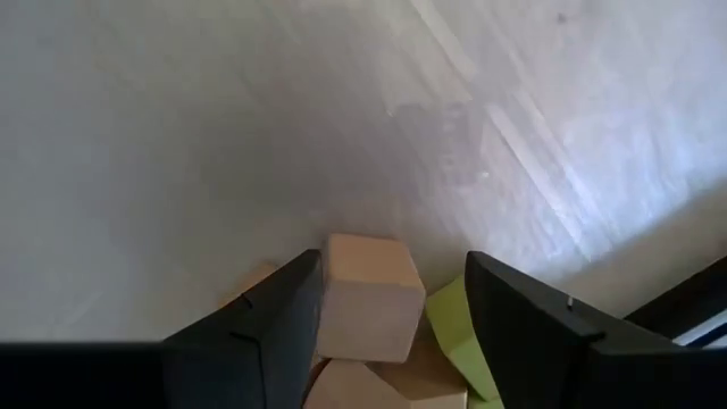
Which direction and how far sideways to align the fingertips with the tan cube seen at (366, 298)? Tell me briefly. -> Estimate: 9 mm to the left.
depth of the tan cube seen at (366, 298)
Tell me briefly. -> It's about 110 mm away.
